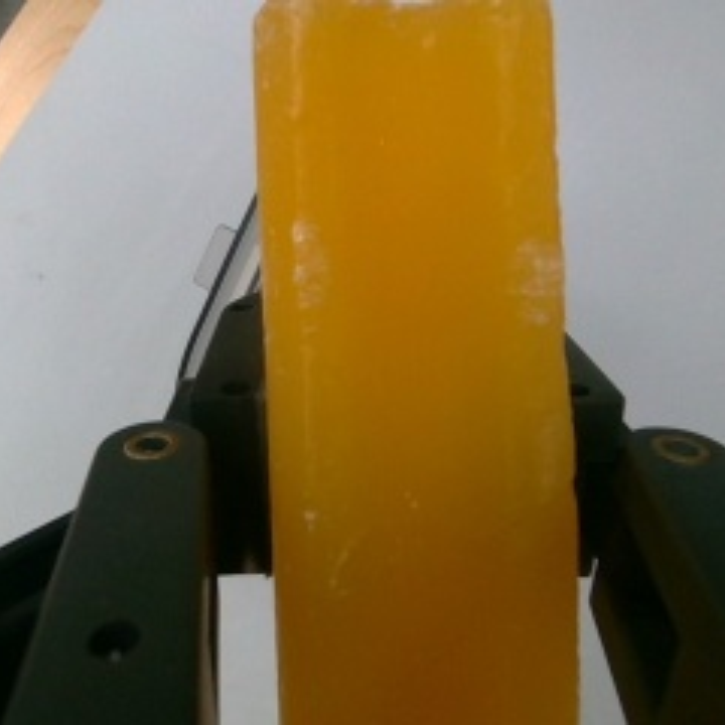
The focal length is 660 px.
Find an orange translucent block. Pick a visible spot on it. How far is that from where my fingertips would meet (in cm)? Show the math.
Where the fingertips would meet: at (364, 334), depth ≈ 10.8 cm
Orange translucent block: at (421, 466), depth ≈ 7.4 cm
Ahead = object depth − fingertip depth = 7.4 − 10.8 = -3.4 cm
Right of the fingertips ≈ 0.5 cm
Down from the fingertips ≈ 1.6 cm
Straight-line distance = √(ahead² + right² + down²) = √((-3.4)² + 0.5² + 1.6²) = 3.8 cm
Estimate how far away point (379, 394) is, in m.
0.074
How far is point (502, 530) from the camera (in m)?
0.074
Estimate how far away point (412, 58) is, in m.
0.075
